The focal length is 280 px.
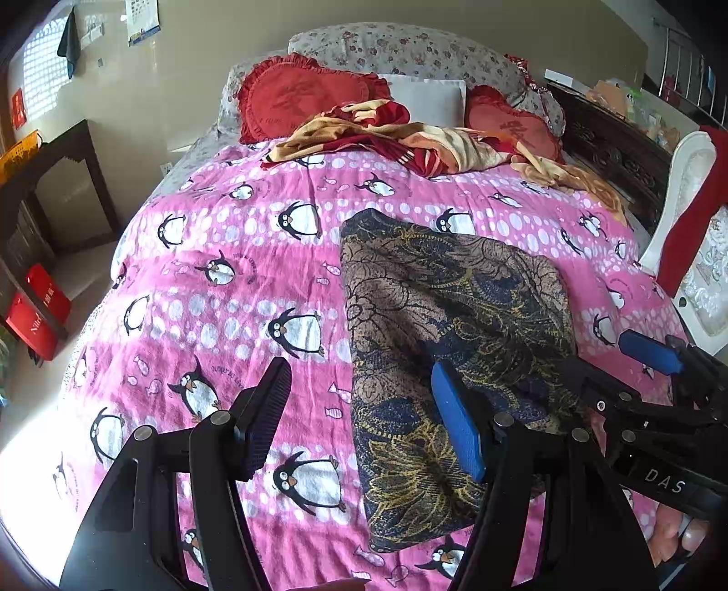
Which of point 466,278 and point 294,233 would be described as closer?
point 466,278

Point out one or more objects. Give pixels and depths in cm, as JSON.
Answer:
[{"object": "penguin quilt", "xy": [228, 291], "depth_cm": 27.8}]

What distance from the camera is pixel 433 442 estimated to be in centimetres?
16.6

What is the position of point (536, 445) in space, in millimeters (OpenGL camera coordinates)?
(54, -45, -64)

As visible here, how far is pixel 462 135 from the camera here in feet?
1.326

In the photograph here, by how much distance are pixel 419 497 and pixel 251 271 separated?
268 millimetres

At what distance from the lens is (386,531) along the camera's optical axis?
13.4 cm

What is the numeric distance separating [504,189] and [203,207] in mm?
448

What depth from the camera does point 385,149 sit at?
370mm

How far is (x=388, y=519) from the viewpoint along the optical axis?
137 mm

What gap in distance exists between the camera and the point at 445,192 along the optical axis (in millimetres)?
344

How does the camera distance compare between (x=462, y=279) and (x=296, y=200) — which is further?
(x=296, y=200)

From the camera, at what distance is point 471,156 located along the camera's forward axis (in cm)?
39.7

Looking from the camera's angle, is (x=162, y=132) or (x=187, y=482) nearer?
(x=187, y=482)

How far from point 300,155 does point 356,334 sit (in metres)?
0.280

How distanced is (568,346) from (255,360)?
0.296 metres

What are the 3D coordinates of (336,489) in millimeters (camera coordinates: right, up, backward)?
(-19, -151, -182)

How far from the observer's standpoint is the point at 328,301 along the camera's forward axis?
284 millimetres
